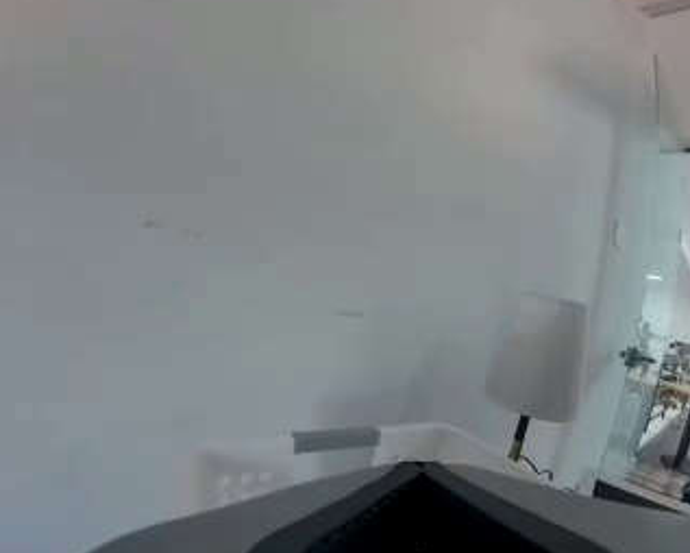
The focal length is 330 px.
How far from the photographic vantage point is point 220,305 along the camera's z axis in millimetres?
420

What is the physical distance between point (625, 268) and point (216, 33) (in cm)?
142.0

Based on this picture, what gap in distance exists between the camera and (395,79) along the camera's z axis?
493 millimetres

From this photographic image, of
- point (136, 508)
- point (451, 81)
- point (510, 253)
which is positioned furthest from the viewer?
point (510, 253)

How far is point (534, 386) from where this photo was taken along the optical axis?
0.391 metres

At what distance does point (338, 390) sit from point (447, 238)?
0.322 m

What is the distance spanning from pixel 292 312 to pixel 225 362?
11.1 centimetres

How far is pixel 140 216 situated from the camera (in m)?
0.373

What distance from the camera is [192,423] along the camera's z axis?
41.0 centimetres

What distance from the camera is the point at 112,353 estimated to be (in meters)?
0.367

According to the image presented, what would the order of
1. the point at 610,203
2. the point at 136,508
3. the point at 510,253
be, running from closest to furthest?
the point at 136,508, the point at 510,253, the point at 610,203

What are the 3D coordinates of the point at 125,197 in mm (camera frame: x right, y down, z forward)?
(-259, -93, 363)

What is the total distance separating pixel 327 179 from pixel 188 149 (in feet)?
0.609

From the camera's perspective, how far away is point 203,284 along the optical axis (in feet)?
1.344

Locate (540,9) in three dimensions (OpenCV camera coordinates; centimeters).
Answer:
(47.7, -72.9, 64.2)

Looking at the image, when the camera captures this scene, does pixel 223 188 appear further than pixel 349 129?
No

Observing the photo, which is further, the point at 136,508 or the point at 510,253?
the point at 510,253

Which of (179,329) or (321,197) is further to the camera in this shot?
(321,197)

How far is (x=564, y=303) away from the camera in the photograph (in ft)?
1.315

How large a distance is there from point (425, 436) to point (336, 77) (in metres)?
0.488

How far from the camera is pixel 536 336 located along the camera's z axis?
0.410 m

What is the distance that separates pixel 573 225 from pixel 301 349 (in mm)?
792

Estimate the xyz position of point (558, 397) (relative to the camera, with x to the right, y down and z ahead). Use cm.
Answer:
(29.0, 16.9, 37.4)
